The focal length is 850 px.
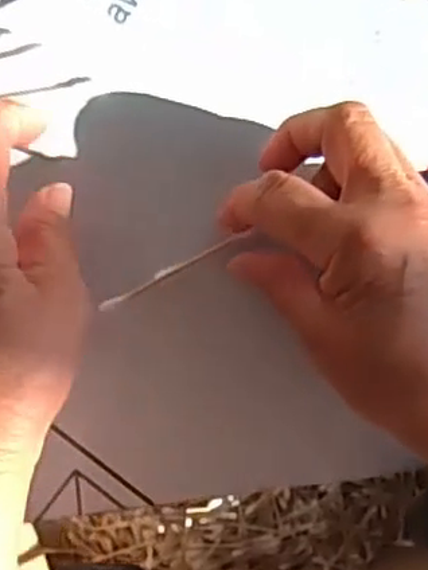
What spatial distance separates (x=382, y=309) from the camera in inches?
11.29

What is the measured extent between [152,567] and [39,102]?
1.612ft

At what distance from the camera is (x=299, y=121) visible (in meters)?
0.330

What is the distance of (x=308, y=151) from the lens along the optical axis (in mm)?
332

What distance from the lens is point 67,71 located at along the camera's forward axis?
358mm

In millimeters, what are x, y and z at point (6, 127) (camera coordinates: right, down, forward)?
(-72, -55, 299)

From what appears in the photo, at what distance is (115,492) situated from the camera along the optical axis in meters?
0.349

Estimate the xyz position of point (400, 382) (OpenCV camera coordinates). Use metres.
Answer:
(0.065, 0.034, 0.292)

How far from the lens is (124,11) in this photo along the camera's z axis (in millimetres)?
361

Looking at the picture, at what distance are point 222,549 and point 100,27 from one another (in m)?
0.476

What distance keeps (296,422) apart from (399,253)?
0.375 ft

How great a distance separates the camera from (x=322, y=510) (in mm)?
705

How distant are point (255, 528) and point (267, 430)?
358mm

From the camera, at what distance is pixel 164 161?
37.6 cm

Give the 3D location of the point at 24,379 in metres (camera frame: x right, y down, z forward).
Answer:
(-0.062, 0.031, 0.279)

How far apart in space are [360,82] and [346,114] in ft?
0.189

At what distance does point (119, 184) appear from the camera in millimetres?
374

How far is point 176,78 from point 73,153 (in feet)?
0.177
